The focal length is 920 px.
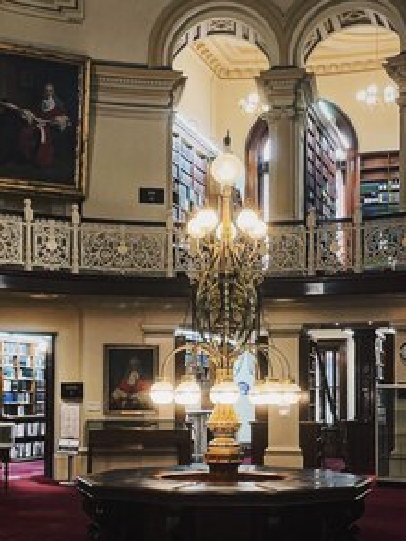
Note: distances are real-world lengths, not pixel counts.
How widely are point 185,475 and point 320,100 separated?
12102 mm

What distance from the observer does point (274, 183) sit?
15.2 m

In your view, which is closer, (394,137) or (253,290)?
(253,290)

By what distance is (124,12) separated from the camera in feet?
50.7

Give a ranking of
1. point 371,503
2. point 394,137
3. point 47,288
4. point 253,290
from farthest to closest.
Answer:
point 394,137, point 47,288, point 371,503, point 253,290

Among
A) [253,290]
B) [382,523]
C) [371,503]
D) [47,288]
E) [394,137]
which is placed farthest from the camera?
[394,137]

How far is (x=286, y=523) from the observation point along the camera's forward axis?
741 centimetres

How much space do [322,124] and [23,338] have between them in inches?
276

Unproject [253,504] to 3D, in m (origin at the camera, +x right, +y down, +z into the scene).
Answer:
(0.38, 1.77, 6.82)

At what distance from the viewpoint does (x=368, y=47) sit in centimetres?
1863

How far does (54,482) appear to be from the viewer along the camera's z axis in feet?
45.9

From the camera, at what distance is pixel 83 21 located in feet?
49.8

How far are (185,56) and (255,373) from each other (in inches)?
443

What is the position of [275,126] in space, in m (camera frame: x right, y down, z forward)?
(1.20, -2.35, 15.47)

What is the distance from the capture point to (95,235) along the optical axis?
14165 millimetres

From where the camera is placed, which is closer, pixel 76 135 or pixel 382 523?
pixel 382 523

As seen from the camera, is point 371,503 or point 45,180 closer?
point 371,503

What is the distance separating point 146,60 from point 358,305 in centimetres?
533

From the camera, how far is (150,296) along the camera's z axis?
14.0 m

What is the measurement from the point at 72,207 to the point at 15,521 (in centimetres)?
585

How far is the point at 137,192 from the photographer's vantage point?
15196mm

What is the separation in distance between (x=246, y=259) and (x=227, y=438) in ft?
5.17

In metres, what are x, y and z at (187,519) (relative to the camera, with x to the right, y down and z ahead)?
(-0.12, 1.94, 7.06)
